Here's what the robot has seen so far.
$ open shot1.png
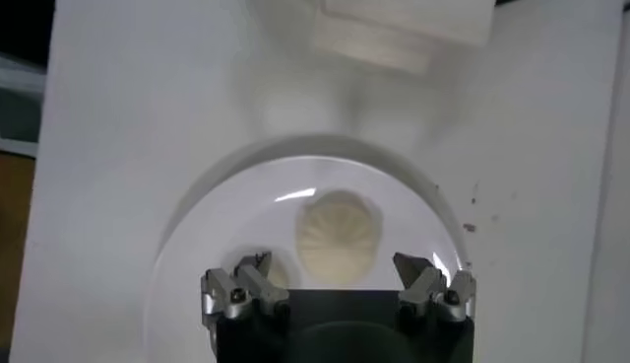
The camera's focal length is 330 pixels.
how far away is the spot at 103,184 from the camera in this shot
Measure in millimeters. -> 322 millimetres
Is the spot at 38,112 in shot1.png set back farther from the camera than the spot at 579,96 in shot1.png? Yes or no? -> Yes
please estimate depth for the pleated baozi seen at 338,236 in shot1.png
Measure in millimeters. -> 325 millimetres
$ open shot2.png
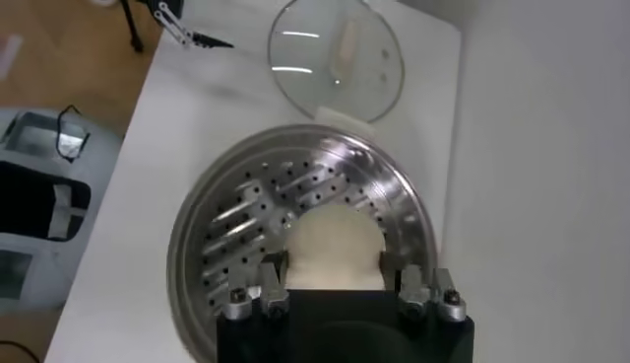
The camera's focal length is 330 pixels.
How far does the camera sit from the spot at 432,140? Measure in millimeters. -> 681 millimetres
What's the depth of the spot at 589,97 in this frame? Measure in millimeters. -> 420 millimetres
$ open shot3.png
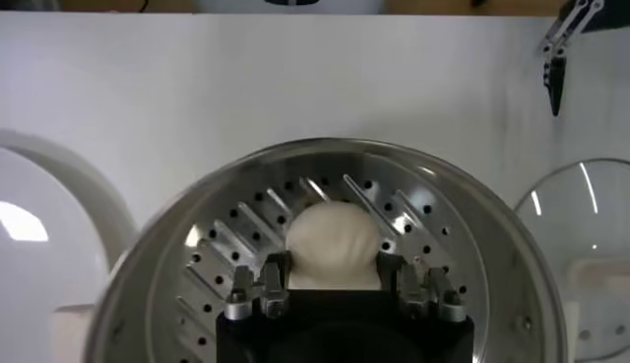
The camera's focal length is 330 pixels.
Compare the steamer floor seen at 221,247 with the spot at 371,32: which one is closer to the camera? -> The steamer floor seen at 221,247
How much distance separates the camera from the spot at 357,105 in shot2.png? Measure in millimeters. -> 650 millimetres
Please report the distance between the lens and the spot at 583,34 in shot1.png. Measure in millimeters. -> 372 millimetres
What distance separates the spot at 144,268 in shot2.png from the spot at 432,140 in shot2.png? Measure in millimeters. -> 582 millimetres
